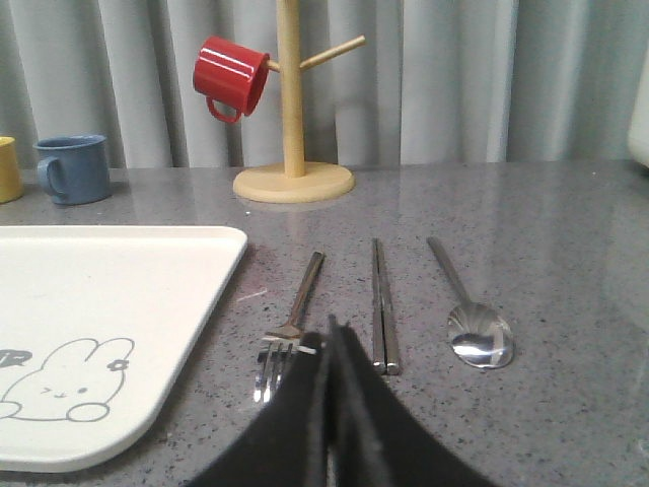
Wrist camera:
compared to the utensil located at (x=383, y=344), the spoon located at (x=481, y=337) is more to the right in this shot.
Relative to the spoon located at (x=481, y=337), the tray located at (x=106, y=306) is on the left in the image.
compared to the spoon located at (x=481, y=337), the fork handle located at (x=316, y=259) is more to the left in this shot.
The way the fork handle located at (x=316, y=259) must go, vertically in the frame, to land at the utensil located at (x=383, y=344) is down.
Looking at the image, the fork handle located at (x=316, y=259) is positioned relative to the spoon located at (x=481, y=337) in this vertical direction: up.
